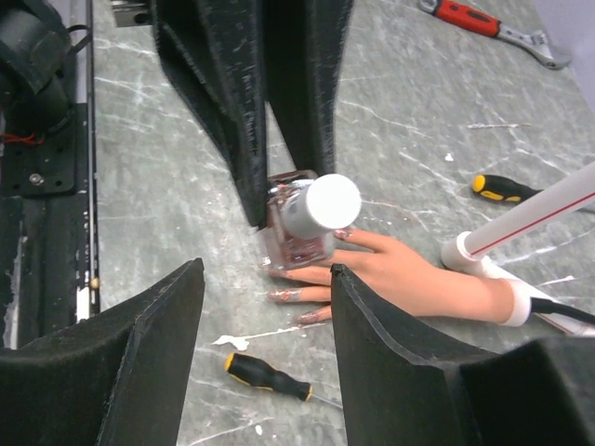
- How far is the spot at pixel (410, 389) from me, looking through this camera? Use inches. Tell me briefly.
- Along the camera's viewing axis, the spot at pixel (410, 389) is 2.0 in out.
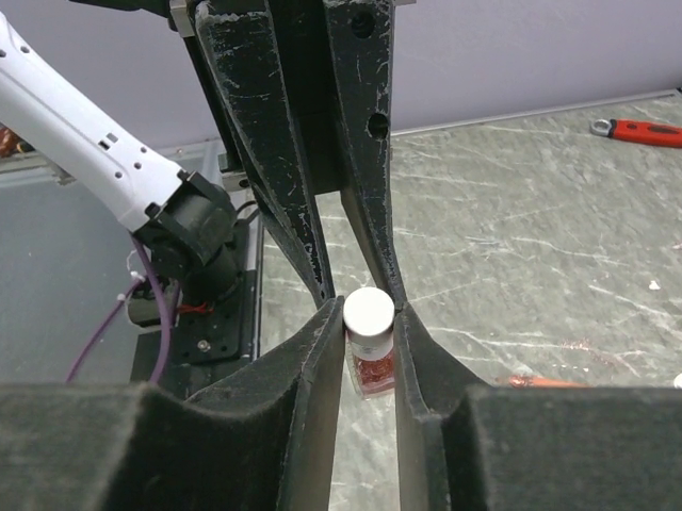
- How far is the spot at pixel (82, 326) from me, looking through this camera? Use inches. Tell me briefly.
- Along the camera's viewing axis, the spot at pixel (82, 326) is 21.9 in out.
